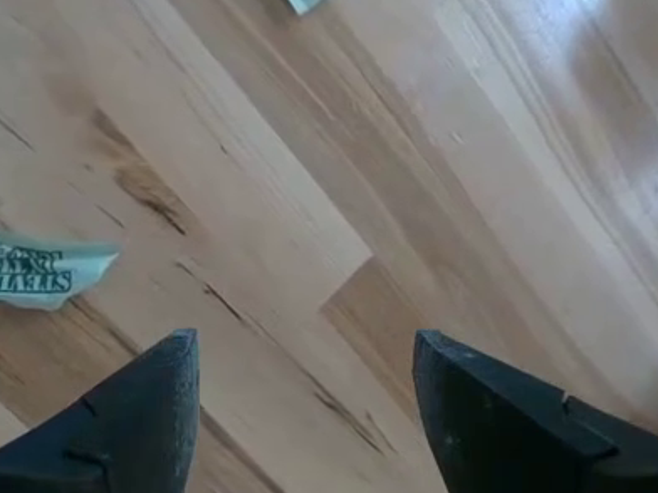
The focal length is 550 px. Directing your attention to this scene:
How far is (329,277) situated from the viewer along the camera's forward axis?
0.692ft

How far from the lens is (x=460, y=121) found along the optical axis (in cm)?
24.0

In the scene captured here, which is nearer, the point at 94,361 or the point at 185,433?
the point at 185,433

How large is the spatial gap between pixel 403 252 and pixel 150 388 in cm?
16.1

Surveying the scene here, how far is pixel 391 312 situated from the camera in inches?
8.77

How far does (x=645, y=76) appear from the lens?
0.289 meters

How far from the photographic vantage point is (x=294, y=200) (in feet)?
0.674

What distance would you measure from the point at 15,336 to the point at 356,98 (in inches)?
5.94

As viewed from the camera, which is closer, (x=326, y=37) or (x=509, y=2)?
(x=326, y=37)

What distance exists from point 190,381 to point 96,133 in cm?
11.6

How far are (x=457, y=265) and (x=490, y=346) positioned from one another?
0.128 feet

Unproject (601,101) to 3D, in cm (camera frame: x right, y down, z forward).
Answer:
(12.8, -6.9, 27.6)

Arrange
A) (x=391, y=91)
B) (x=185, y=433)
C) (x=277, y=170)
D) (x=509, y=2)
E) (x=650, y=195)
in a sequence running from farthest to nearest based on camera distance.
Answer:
(x=650, y=195) → (x=509, y=2) → (x=391, y=91) → (x=277, y=170) → (x=185, y=433)

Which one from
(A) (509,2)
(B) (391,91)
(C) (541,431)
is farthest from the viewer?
(A) (509,2)

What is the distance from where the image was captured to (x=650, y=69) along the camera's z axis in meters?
0.290

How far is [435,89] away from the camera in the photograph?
235mm

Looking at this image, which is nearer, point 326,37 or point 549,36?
point 326,37

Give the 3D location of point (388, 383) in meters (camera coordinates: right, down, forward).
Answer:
(0.023, 0.055, 0.221)

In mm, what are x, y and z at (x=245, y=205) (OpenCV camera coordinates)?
(-31, -15, 197)

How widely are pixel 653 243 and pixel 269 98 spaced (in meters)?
0.208

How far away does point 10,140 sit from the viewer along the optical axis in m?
0.162

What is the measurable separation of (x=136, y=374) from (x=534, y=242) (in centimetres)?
21.4

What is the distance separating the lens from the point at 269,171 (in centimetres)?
20.1
